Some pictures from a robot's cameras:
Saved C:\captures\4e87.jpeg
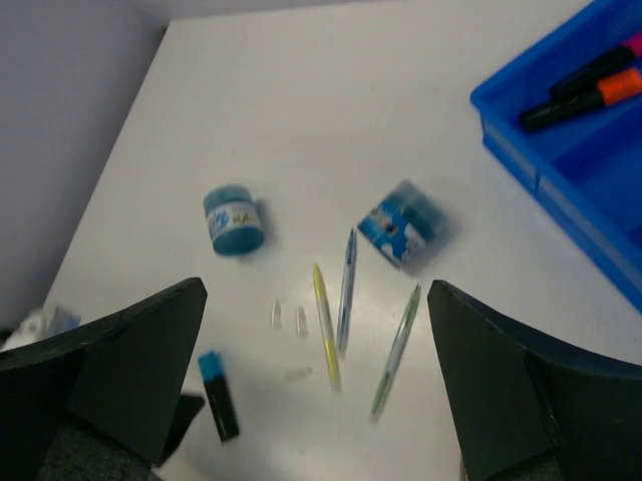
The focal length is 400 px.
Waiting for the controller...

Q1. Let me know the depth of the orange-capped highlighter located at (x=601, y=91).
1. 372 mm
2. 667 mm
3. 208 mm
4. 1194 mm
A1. 1

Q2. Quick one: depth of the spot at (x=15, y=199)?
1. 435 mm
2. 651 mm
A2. 2

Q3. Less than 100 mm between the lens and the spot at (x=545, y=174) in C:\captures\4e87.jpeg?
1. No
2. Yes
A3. 1

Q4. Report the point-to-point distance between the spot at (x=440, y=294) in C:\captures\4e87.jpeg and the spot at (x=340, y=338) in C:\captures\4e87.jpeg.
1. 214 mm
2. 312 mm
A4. 2

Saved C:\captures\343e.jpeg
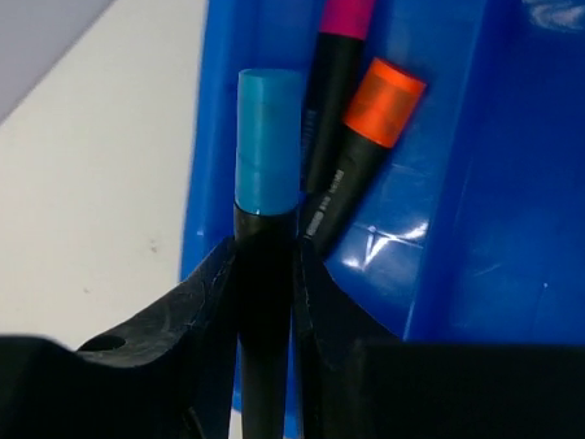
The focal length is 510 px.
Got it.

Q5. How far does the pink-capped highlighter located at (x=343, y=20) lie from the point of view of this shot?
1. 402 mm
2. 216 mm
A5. 2

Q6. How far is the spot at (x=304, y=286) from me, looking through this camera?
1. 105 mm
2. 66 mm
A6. 1

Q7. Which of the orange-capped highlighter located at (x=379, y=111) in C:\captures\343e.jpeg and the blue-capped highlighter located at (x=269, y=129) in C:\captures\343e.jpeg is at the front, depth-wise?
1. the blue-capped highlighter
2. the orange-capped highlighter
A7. 1

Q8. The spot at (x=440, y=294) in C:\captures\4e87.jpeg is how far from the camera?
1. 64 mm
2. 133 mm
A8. 2

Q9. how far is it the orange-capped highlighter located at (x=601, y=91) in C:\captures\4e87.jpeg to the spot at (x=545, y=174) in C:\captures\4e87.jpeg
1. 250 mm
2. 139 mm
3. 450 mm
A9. 2

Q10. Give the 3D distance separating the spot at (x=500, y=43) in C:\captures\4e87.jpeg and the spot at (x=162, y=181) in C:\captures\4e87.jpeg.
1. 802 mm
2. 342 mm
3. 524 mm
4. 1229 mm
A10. 3

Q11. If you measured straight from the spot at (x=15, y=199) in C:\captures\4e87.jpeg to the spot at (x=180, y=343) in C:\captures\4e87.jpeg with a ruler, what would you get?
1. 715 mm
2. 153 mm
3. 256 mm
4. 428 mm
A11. 1

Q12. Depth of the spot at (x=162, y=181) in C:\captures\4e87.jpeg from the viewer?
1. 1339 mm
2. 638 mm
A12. 2

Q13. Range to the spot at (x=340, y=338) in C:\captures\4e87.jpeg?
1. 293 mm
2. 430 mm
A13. 2

